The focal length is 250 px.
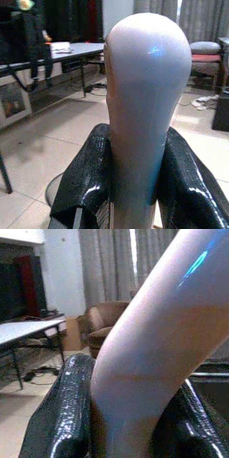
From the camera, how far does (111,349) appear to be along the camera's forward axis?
0.064m

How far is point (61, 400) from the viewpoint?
0.205ft

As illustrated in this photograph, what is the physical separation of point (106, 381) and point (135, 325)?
16mm

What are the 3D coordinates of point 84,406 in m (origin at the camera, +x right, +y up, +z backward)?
(-0.007, -0.015, -0.063)

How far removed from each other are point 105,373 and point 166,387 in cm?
1.5

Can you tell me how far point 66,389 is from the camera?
0.066 m

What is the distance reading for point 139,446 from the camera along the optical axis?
0.071 m

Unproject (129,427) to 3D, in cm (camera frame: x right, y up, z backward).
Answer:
(0.4, -2.2, -6.7)

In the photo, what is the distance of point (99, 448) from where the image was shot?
0.237 ft

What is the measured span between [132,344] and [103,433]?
0.027 meters

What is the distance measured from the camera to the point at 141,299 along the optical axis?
6.2 cm

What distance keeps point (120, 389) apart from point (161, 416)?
0.049ft

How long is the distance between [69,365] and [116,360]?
0.022 metres

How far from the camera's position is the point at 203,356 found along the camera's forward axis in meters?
0.062

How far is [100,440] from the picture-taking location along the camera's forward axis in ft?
0.232

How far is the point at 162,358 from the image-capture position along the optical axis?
59mm

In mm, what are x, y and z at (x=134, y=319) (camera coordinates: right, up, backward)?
(5, 6, -61)
